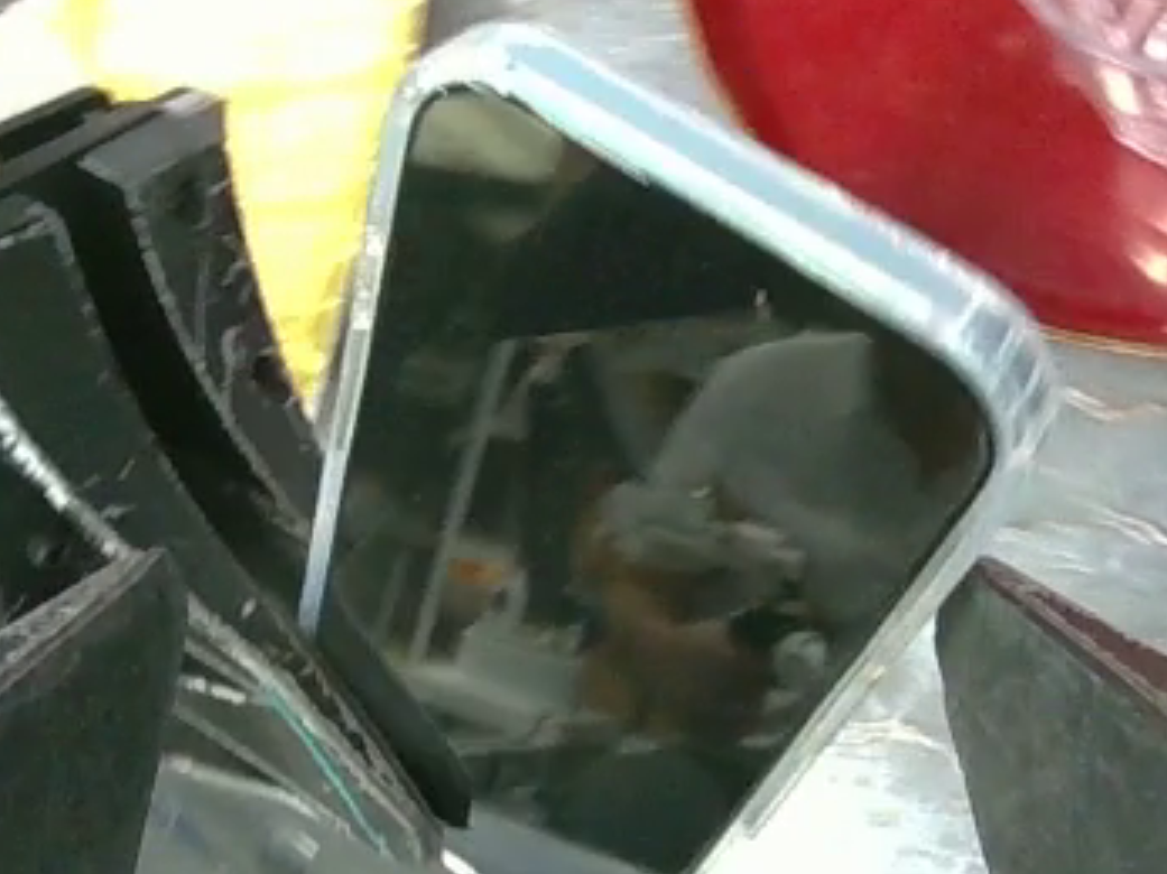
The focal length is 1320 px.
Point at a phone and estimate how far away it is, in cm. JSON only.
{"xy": [684, 428], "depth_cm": 14.1}
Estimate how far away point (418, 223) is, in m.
0.143
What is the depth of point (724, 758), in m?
0.172
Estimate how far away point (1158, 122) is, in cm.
29.9
